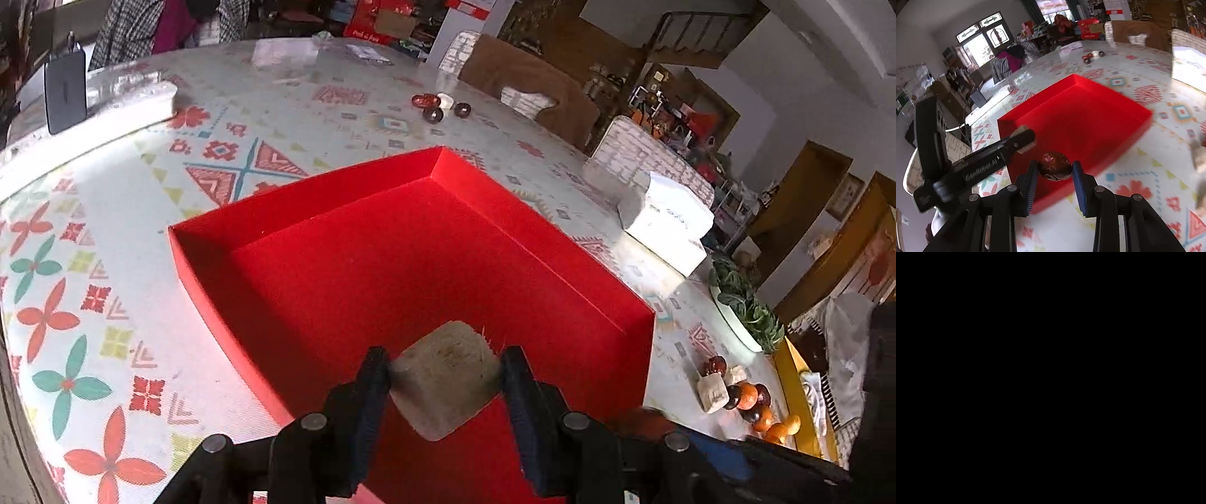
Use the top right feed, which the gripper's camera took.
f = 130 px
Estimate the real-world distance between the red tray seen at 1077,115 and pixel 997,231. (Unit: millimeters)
About 237 mm.
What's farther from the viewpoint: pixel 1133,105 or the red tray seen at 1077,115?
The red tray seen at 1077,115 is the more distant one.
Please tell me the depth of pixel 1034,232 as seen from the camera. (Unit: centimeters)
Its depth is about 13.2 cm.
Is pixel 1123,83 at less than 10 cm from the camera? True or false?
false
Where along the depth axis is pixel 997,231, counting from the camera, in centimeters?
Approximately 4.1 cm.
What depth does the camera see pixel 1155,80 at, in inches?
Estimated at 9.6 in.
